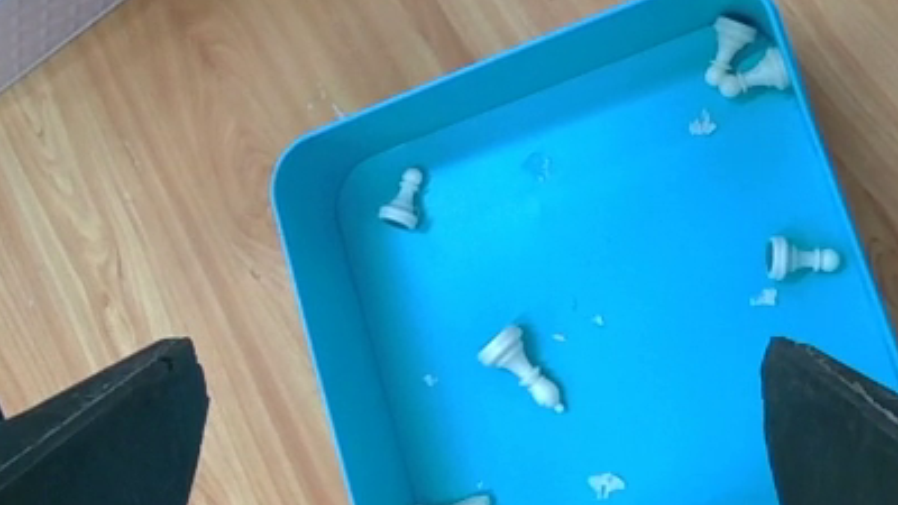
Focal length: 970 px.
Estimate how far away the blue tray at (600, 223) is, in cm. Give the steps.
True size ≈ 19.6 cm
Edge pixels: (330, 420), (855, 232)
Size in pixels = sqrt((855 - 330)^2 + (420 - 232)^2) = 558 px
Distance = focal length * true size / size in pixels = 970 * 19.6 / 558 = 34.1 cm
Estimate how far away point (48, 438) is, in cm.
10.1
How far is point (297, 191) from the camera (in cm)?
35.9
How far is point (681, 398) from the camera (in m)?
0.351
